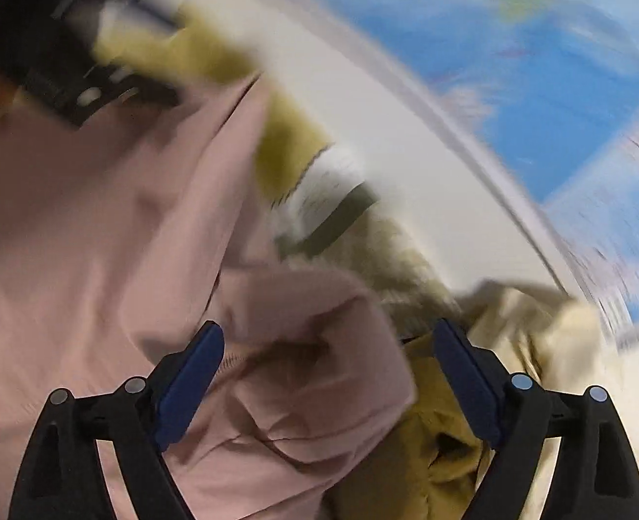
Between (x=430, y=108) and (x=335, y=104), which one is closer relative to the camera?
(x=430, y=108)

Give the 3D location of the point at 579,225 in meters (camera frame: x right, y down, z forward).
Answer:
(0.178, -0.022, 0.148)

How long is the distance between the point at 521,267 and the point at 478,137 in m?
0.10

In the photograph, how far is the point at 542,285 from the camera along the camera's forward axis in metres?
0.18

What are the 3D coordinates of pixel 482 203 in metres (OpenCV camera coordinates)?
(0.122, -0.041, 0.199)

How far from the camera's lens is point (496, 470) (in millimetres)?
41

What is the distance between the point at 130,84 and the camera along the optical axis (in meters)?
0.12

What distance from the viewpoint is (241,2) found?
27.9 centimetres

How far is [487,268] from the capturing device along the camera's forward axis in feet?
0.70

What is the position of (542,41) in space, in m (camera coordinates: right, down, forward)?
(0.144, -0.141, 0.115)

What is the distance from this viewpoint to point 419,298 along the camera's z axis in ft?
0.85

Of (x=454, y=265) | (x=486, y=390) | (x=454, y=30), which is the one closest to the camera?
(x=486, y=390)

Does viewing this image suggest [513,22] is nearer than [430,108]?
Yes

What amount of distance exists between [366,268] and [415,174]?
0.10 meters

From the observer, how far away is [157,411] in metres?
0.06

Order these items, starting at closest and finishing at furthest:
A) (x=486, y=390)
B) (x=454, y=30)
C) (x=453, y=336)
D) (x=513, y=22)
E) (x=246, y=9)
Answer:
(x=486, y=390)
(x=453, y=336)
(x=513, y=22)
(x=454, y=30)
(x=246, y=9)

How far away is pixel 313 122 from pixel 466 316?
23.9 cm

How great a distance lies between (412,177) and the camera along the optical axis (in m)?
0.23

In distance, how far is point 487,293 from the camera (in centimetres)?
22.1

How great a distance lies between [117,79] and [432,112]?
0.21 m

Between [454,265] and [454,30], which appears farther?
[454,265]

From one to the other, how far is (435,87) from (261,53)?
0.738ft

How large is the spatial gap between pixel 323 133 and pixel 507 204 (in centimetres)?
18.5
